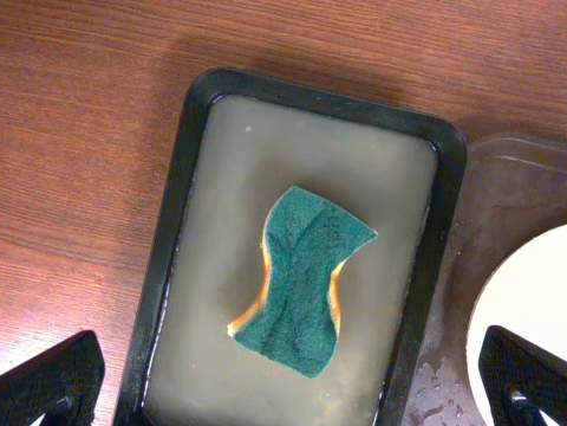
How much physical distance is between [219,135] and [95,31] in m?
0.130

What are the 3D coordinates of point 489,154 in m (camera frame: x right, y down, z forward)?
(0.154, -0.044, 0.281)

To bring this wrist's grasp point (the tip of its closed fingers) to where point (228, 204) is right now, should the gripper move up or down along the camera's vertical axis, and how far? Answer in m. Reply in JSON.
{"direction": "up", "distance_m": 0.041}

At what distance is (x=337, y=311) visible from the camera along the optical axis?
27.0cm

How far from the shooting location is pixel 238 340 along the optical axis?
261mm

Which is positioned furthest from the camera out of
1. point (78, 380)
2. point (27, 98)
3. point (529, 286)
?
point (27, 98)

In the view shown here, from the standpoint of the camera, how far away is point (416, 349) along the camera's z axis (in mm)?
260

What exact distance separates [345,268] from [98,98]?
0.230m

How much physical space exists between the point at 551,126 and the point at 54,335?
41.4 cm

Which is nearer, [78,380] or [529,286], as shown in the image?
[78,380]

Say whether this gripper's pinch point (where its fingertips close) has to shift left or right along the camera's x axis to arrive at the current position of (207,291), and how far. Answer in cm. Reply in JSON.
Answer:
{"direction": "left", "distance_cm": 5.9}

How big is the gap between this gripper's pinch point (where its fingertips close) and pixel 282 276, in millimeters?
166

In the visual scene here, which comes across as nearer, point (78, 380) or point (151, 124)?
point (78, 380)

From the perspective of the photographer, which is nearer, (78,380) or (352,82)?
(78,380)

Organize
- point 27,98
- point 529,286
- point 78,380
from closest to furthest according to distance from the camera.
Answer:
point 78,380, point 529,286, point 27,98

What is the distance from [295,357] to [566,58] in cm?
30.0

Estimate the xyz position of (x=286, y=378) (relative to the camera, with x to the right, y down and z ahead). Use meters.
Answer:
(0.002, 0.124, 0.288)

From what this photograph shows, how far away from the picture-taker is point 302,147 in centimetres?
28.6

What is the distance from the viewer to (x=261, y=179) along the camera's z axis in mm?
288

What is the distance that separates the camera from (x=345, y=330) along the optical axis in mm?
286

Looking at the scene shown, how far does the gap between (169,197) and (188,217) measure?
0.028 m

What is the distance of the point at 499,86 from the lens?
0.286 m

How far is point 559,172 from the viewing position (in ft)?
0.920

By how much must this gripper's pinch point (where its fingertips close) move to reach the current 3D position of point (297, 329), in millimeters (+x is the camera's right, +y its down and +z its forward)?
(8, 45, 165)

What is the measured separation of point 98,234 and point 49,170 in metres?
0.064

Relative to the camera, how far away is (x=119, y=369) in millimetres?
298

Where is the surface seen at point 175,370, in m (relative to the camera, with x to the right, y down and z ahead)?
(-0.082, 0.119, 0.291)
